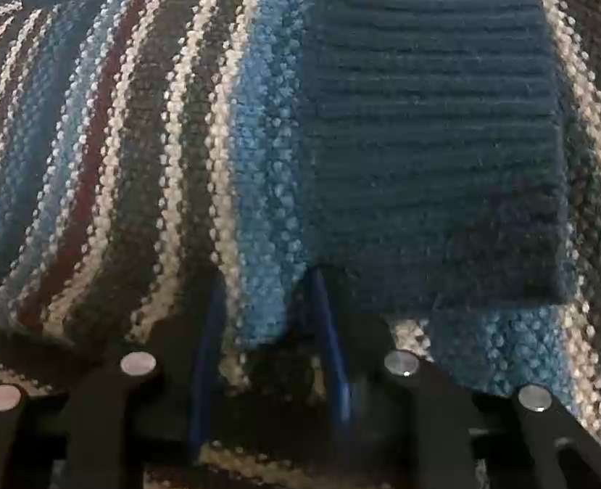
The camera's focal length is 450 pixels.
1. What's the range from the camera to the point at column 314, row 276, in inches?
About 4.5in
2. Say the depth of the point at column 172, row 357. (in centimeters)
About 8.5cm
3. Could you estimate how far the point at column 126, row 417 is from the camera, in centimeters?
About 6.7cm
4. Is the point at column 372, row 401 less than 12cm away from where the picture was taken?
Yes
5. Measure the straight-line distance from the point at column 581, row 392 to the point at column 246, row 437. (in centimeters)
About 9.0cm
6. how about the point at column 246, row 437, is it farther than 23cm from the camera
No
